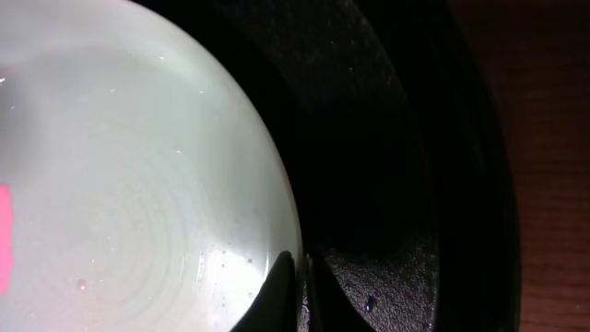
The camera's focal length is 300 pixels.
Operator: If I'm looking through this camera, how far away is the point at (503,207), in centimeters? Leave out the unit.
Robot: 10.3
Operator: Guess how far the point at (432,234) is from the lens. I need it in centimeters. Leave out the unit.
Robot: 10.7
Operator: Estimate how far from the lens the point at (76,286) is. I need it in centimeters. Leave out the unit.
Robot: 12.9
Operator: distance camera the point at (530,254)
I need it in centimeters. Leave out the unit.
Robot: 10.4
